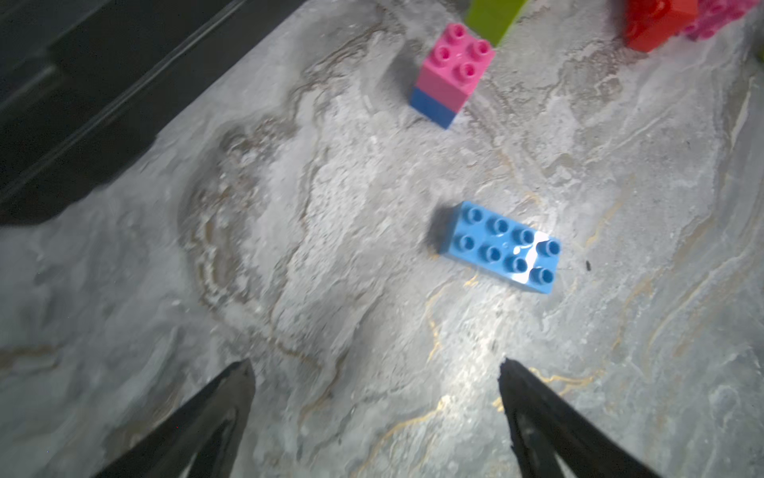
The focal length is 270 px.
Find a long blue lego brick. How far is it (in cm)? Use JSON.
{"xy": [486, 241], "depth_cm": 15.3}
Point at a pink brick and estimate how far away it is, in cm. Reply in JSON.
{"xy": [457, 62], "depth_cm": 14.7}
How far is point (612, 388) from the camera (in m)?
0.167
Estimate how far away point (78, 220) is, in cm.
15.6
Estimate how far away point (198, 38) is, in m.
0.137
